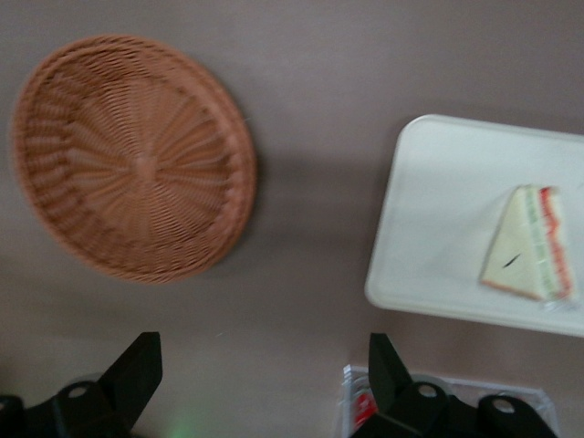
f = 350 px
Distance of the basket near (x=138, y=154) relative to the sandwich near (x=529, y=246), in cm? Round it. Approximately 49 centimeters
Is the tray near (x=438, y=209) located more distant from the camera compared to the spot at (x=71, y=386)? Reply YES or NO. YES
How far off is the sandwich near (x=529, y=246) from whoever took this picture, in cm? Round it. Approximately 41 centimeters
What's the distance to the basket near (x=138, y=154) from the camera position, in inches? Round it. Approximately 18 inches
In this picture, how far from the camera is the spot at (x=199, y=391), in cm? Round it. Approximately 60 centimeters
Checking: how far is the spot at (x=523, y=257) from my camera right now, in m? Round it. Approximately 0.43 meters
